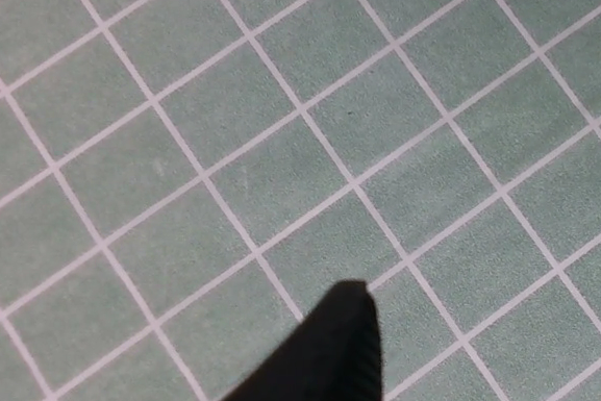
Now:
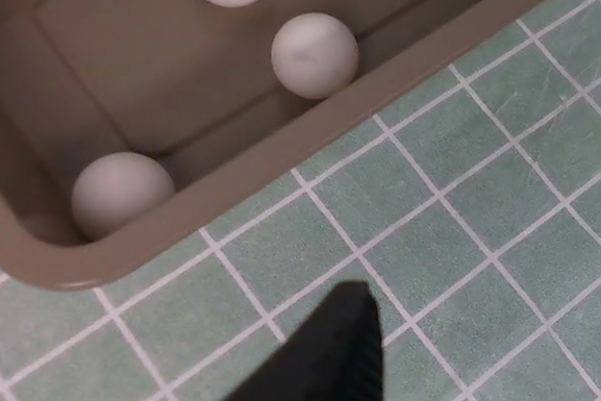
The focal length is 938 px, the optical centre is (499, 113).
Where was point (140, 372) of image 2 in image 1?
[370, 27]
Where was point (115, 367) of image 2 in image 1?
[347, 22]
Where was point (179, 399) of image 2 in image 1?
[407, 53]
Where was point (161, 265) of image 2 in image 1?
out of view
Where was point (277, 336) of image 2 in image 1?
out of view
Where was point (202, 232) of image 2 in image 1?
out of view
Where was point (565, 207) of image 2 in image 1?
out of view
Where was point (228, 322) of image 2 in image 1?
out of view
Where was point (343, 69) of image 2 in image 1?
out of view
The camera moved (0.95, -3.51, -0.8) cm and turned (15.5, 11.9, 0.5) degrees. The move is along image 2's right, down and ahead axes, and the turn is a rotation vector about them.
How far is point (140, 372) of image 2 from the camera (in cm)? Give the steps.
Same point in image 1: (370, 27)
Lens distortion: small
With the camera's turn undone = (370, 27) rotated by (-15.5, -11.9, -0.5) degrees = (159, 288)
Shift in y = 288 - 372 = -84 px
Pixels from centre = 288 - 113 = 175 px
Depth = (focal length * move down - pixels from centre * move ahead) / shift = (938 * (-3.51) - 175 * (-0.8)) / (-84) = (-3292.38 - (-140)) / (-84) = -3152.38 / (-84) = 37.5 cm
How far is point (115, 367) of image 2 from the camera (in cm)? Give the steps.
Same point in image 1: (347, 22)
Lens distortion: small
With the camera's turn undone = (347, 22) rotated by (-15.5, -11.9, -0.5) degrees = (133, 283)
Shift in y = 283 - 367 = -84 px
Pixels from centre = 283 - 113 = 170 px
Depth = (focal length * move down - pixels from centre * move ahead) / shift = (938 * (-3.51) - 170 * (-0.8)) / (-84) = (-3292.38 - (-136)) / (-84) = -3156.38 / (-84) = 37.6 cm
